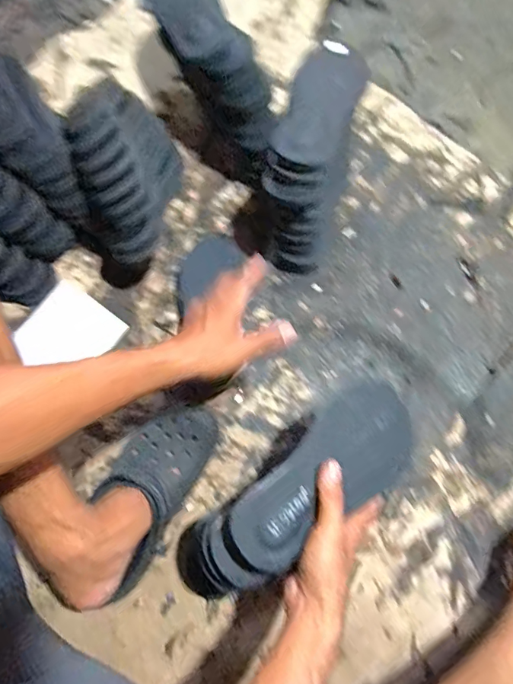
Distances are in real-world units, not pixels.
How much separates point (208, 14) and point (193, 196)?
0.775 feet

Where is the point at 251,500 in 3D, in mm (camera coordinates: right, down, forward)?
(-5, 152, 416)

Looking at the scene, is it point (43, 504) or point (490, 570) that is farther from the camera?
point (490, 570)

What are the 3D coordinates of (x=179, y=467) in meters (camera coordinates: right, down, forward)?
(-0.092, 0.149, 0.515)

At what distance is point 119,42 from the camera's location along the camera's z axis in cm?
78.6

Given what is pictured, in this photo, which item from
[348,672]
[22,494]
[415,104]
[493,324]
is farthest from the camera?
[415,104]

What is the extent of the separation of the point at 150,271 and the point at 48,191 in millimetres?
166

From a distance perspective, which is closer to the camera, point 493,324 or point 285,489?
point 285,489

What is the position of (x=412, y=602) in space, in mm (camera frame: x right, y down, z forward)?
(191, 318, 528)

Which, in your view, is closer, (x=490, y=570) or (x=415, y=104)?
(x=490, y=570)

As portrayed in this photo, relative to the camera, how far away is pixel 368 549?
54.6 cm

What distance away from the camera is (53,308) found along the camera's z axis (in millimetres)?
629

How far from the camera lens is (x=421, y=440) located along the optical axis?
1.918 feet

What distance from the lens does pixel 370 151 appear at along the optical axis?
0.681 m

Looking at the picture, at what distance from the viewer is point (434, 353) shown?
1.996ft

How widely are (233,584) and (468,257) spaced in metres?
0.535

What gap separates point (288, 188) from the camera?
1.768 feet

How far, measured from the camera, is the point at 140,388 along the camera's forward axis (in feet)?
1.271

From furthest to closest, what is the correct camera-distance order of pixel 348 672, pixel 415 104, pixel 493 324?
pixel 415 104 > pixel 493 324 > pixel 348 672

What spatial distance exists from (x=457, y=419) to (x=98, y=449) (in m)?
0.482

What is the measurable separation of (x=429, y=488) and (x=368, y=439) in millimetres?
186

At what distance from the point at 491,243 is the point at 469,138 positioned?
7.97 inches

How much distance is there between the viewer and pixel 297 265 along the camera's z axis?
2.067ft
